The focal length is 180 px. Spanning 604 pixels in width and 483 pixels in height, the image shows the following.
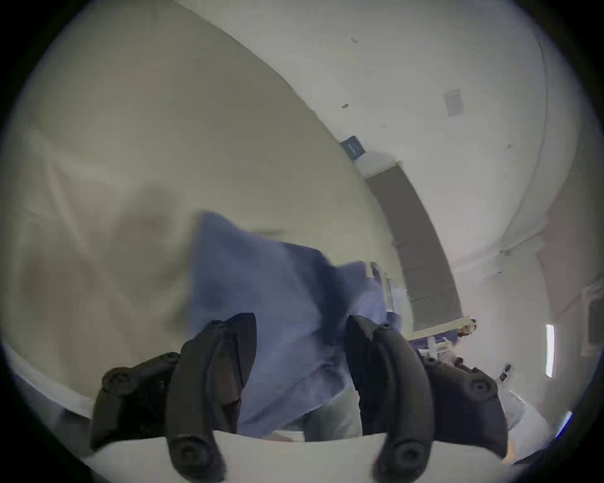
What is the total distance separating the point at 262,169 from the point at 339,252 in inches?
8.52

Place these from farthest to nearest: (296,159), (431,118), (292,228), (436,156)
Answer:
1. (436,156)
2. (431,118)
3. (296,159)
4. (292,228)

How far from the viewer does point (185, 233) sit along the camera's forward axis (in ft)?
0.408

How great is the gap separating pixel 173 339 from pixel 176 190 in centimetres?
11.9

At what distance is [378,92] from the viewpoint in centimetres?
78.2

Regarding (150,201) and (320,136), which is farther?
(320,136)

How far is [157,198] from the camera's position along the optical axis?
0.111m

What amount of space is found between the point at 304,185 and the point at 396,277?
2.266 feet

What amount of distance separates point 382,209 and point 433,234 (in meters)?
0.382

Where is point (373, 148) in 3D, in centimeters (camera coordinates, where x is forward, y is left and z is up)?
(115.7, -52.8, 69.0)

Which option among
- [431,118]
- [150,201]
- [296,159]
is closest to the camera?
[150,201]

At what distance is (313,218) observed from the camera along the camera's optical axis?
1.047 ft

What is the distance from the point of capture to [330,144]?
76.5 cm

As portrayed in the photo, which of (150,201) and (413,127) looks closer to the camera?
(150,201)

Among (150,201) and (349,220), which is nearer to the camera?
(150,201)

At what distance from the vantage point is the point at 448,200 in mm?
1598

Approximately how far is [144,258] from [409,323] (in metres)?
0.960

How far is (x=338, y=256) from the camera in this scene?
13.69 inches

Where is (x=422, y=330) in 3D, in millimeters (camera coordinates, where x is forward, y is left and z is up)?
(709, -614, -455)

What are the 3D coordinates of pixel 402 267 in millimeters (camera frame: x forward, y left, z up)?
(897, -558, -144)

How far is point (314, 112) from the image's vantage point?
3.005ft

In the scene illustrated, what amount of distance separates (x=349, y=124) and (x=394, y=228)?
734mm

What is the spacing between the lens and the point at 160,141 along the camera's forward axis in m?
0.121
